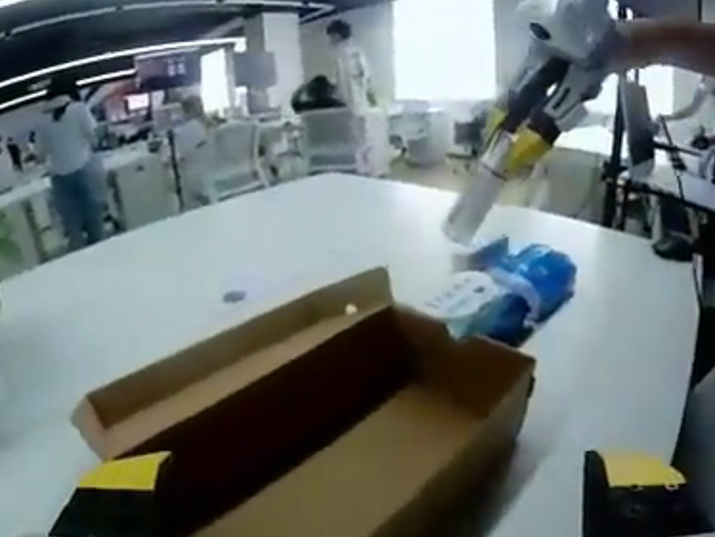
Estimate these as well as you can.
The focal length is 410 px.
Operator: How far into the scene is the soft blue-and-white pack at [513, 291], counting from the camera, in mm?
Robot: 457 millimeters.
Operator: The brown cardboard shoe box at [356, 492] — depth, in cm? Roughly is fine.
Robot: 29 centimeters.
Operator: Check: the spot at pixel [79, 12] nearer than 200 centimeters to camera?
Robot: Nope.
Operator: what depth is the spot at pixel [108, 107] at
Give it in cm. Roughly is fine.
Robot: 469 centimeters.
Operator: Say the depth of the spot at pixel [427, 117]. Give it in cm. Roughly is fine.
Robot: 473 centimeters.
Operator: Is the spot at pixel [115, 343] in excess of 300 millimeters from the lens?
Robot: Yep.
